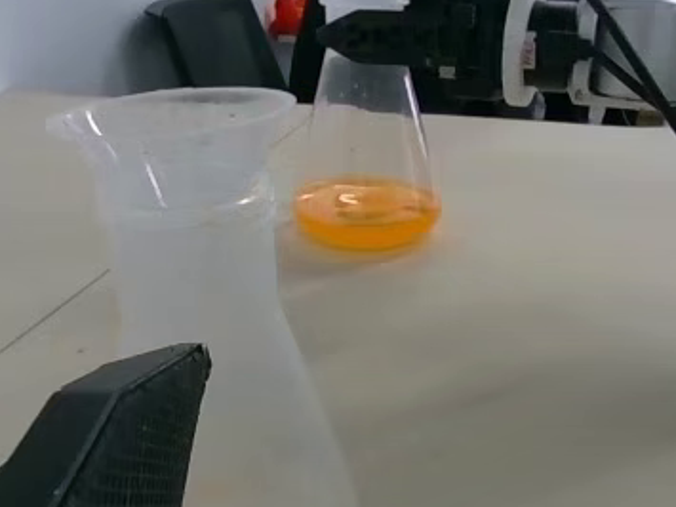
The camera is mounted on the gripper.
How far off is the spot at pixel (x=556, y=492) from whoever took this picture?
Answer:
26.7 cm
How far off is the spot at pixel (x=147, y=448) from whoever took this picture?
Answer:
7.9 cm
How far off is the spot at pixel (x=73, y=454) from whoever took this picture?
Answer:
6.7 cm
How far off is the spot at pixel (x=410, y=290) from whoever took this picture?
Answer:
42.3 cm
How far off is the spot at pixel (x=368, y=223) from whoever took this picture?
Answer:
43.8 cm
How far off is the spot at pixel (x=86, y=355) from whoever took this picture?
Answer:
37.3 cm
